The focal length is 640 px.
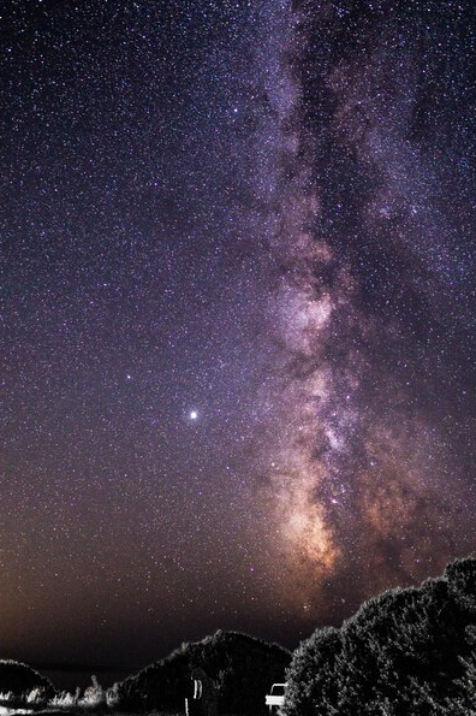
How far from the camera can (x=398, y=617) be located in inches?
385

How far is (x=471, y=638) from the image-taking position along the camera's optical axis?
27.9ft

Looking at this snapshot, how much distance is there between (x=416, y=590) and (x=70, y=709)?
31.7ft

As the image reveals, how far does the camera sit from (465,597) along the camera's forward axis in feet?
29.5

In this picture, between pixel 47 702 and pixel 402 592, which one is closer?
pixel 402 592

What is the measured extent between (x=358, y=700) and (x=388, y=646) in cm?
90

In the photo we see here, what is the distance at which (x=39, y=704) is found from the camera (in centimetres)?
1566

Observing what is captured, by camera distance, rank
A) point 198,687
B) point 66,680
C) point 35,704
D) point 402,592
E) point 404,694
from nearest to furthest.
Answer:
1. point 404,694
2. point 402,592
3. point 198,687
4. point 35,704
5. point 66,680

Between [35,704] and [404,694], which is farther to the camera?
[35,704]

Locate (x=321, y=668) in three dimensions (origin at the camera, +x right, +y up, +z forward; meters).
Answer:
(1.36, -5.04, 10.42)

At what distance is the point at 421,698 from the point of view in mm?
8426

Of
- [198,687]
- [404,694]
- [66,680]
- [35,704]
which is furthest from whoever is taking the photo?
[66,680]

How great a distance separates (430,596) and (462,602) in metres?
0.54

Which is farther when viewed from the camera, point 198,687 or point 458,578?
point 198,687

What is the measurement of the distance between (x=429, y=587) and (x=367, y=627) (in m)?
1.16

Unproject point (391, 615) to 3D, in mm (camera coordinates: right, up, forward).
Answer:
(2351, -3953, 9842)

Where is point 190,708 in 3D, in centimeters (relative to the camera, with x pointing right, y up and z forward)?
(-96, -711, 1304)

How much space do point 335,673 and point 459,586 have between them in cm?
244

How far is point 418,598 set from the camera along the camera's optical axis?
9.93m

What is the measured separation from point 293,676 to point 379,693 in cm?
221

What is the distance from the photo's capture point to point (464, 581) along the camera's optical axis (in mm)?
9243

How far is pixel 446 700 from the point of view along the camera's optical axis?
8.11 m

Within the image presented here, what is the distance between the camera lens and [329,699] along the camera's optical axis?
1002 cm
